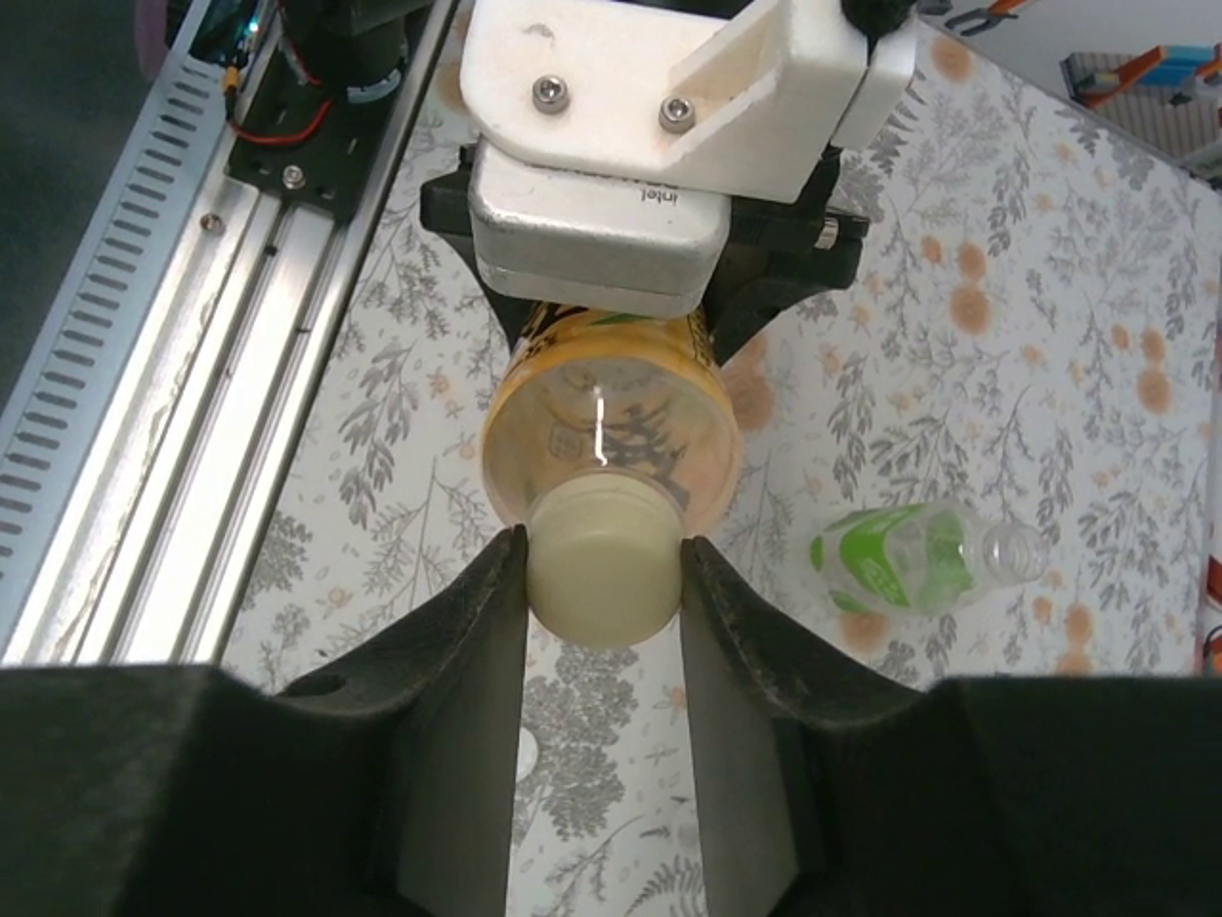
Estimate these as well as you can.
Input: Is it true that the aluminium rail at (193, 344) is closer to the camera than the pale yellow cap at (606, 558)?
Output: no
Input: Which way would a fan aimed from the green-tinted bottle at (917, 558) at the aluminium rail at (193, 344) push the air, right or left as seen by the camera?
Output: left
Input: Suppose the green-tinted bottle at (917, 558) is pushed on its left side, camera view. Does it slide toward the aluminium rail at (193, 344)?
Output: no
Input: If pixels are streamed from the bottom row upward, does the pale yellow cap at (606, 558) arrive before the aluminium rail at (193, 344)?
Output: yes
Input: Does the pale yellow cap at (606, 558) miss out on being the more distant of it and the aluminium rail at (193, 344) from the lens?
Output: yes
